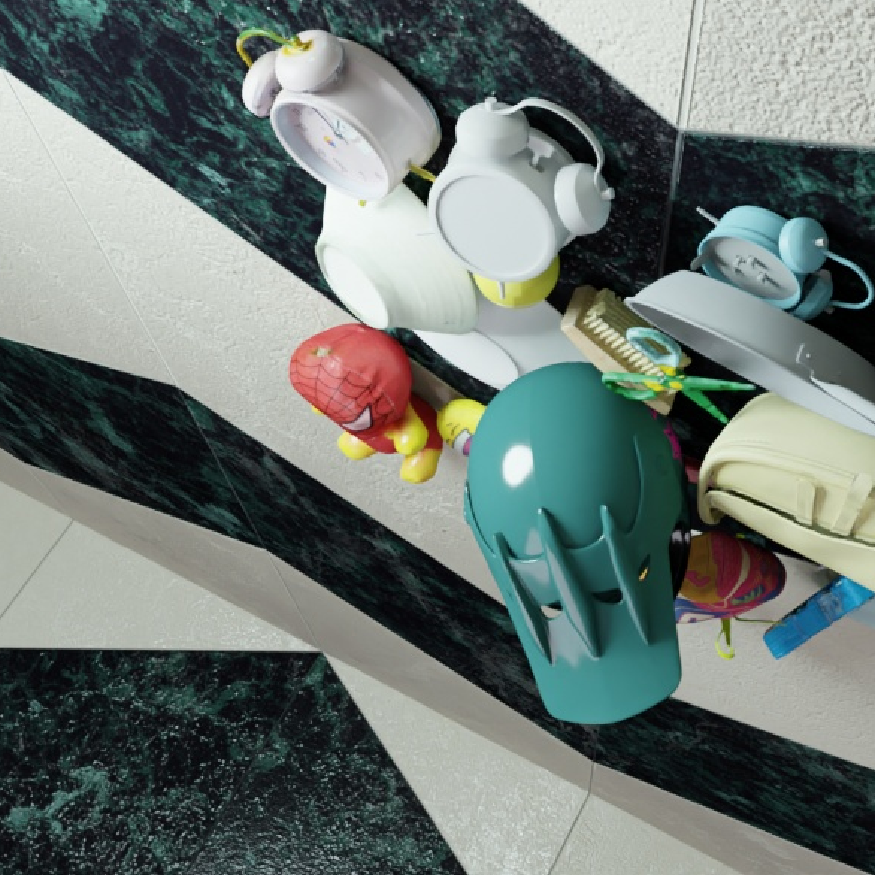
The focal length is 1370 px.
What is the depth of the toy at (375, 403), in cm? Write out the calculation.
Opposite edges: (321, 332), (431, 477)
True span across the line of sight ≈ 18.5 cm
Apparent span = sqrt((431 - 321)^2 + (477 - 332)^2) = 182 px
Depth = focal length * true span / apparent span = 1370 * 18.5 / 182 = 139.3 cm
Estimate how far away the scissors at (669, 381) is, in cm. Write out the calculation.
Opposite edges: (630, 327), (748, 392)
True span across the line of sight ≈ 10.2 cm
Apparent span = sqrt((748 - 630)^2 + (392 - 327)^2) = 135 px
Depth = focal length * true span / apparent span = 1370 * 10.2 / 135 = 103.5 cm
